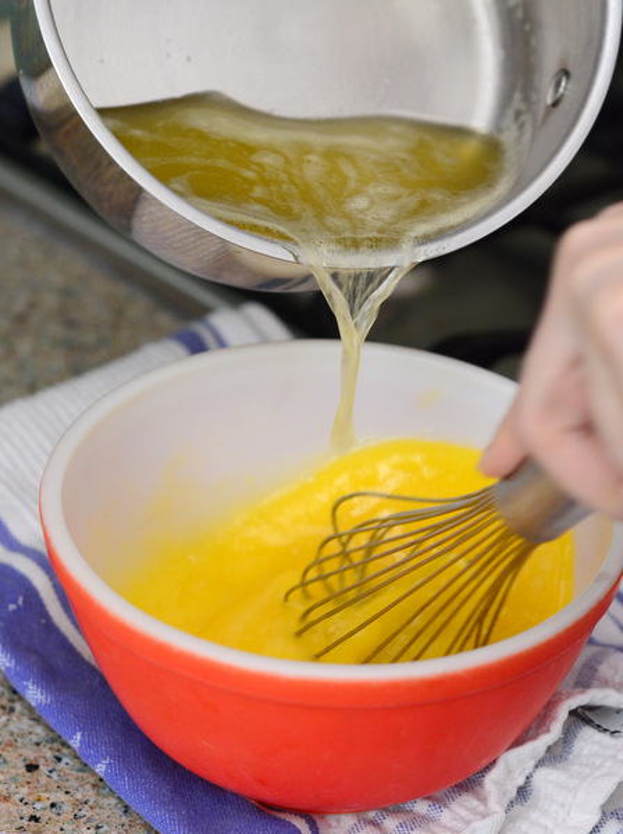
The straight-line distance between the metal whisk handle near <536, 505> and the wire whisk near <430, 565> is 5.2 inches.
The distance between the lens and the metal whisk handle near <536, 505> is 21.1 inches.
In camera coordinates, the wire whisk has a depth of 26.0 inches.
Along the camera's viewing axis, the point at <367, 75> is 26.3 inches out.
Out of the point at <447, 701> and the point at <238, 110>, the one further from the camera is the point at <238, 110>.
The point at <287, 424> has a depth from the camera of 28.1 inches.
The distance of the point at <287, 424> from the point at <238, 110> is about 5.7 inches.
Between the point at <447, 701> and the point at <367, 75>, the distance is 11.0 inches.
